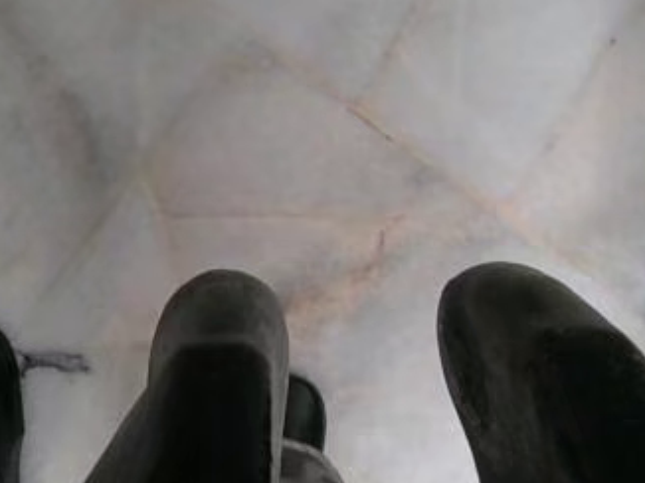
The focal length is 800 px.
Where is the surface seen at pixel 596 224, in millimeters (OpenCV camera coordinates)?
(221, -13, 677)

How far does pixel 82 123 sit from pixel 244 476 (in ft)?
2.041

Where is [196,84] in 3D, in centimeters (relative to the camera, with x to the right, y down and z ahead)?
(-10.3, -12.8, 65.1)

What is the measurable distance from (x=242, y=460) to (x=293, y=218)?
592 millimetres

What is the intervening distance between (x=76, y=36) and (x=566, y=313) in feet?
2.065

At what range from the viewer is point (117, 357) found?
63.9cm

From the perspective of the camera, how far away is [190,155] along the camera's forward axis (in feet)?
2.129

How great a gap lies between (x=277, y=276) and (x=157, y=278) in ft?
0.322

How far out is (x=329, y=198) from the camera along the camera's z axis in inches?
25.85

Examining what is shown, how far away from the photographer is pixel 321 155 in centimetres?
65.7

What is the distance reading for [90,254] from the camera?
2.102 ft

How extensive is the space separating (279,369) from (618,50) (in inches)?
26.12

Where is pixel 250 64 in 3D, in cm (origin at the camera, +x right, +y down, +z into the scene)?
(-5.9, -14.3, 65.5)

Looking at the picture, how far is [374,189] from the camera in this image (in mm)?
660

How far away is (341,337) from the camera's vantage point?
653 mm

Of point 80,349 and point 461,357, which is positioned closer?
point 461,357

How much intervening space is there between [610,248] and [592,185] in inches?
2.12

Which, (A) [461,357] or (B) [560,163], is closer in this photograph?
(A) [461,357]

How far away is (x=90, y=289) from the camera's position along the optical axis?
2.099ft

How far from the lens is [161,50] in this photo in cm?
65.0

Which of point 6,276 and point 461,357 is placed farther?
point 6,276
